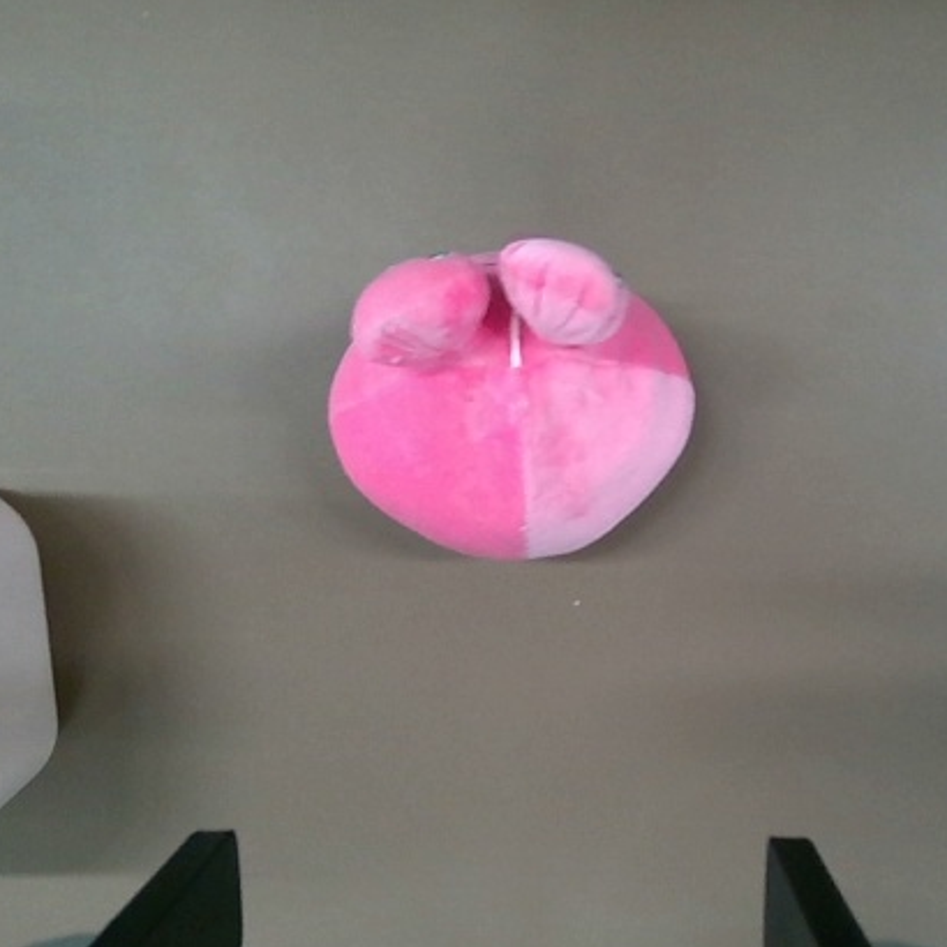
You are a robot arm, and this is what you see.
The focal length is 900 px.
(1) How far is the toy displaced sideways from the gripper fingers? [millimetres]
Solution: Looks like 14 mm left.
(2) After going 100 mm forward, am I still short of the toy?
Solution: Yes.
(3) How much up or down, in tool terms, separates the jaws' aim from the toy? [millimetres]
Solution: That's 95 mm up, gripper frame.
